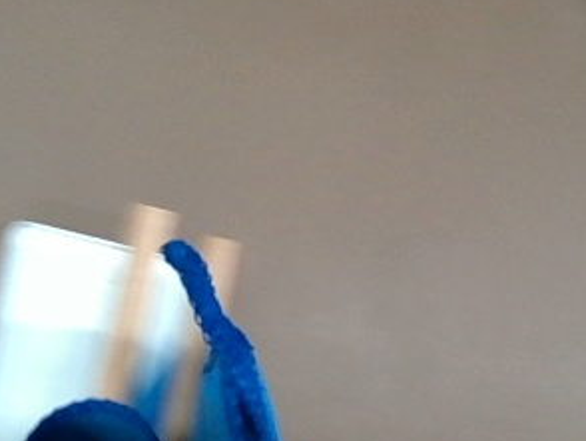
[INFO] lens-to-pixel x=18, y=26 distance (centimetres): 44.3
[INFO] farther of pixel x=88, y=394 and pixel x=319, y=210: pixel x=319, y=210
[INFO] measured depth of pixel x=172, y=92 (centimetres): 47.8
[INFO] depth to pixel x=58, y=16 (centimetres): 45.4
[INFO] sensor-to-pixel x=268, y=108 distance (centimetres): 50.6
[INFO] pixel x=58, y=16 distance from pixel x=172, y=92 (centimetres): 7.2
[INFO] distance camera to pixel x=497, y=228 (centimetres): 58.2
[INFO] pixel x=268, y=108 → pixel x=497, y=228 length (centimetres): 20.1
